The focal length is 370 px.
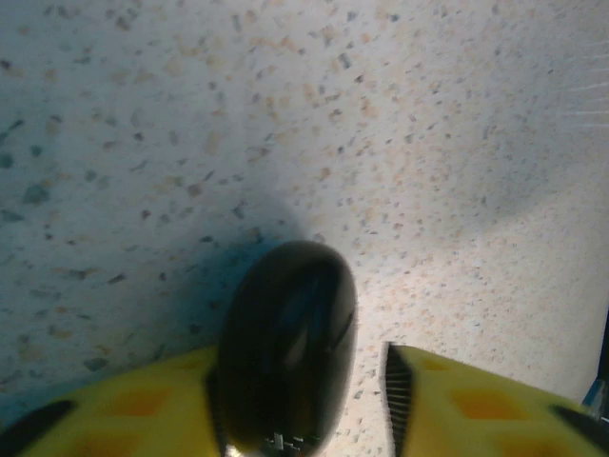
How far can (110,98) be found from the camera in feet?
0.227

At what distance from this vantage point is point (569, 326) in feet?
1.127

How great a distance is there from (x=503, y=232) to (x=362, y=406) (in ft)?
0.419

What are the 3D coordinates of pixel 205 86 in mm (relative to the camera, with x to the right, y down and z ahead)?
(-22, -31, 81)

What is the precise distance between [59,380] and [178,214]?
3.9 cm

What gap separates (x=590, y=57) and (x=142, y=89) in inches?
12.39

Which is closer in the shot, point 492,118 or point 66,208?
point 66,208

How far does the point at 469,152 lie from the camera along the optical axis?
0.164 meters

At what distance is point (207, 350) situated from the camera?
84mm

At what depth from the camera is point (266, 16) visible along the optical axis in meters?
0.088

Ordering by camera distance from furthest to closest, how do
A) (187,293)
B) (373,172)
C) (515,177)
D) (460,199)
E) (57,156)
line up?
(515,177), (460,199), (373,172), (187,293), (57,156)

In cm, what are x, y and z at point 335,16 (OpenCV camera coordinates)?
(0.9, -5.8, 10.2)

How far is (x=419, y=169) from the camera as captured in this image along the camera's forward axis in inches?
5.51

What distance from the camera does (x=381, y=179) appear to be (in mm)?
126

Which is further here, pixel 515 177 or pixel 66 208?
pixel 515 177

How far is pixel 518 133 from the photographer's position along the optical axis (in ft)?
0.647

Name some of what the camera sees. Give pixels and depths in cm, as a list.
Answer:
- glossy black charging case (285, 343): 6.6 cm

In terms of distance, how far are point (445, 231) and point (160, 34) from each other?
0.132 m
